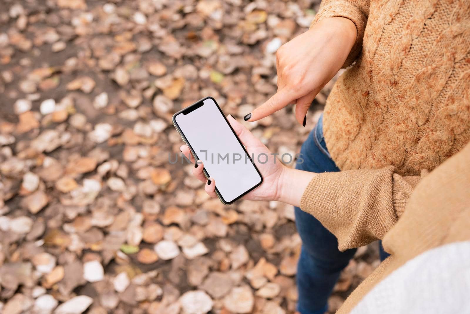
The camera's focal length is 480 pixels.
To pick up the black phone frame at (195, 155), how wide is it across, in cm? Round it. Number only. 7
